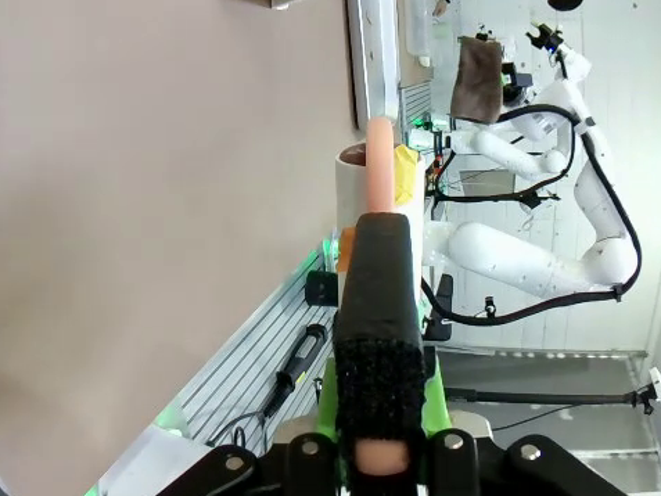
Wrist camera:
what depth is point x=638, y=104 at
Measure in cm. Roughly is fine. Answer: 326
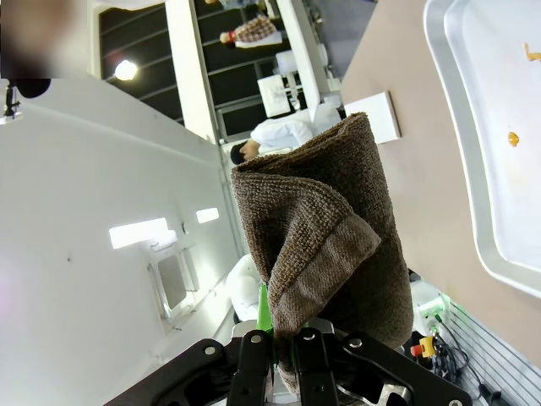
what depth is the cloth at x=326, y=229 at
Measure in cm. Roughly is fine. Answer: 11
